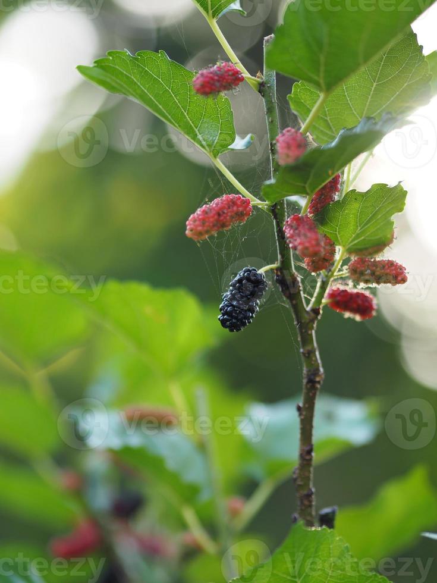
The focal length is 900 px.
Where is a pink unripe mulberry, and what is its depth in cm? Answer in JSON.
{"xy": [218, 216], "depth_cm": 29.6}
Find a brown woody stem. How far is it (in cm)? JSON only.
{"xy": [299, 314], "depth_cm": 29.4}
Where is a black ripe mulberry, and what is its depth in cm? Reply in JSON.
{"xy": [242, 299], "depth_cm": 30.3}
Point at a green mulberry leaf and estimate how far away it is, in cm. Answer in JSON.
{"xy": [167, 96], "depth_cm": 31.5}
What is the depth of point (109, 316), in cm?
46.9
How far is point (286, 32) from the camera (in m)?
0.272
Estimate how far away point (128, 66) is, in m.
0.310
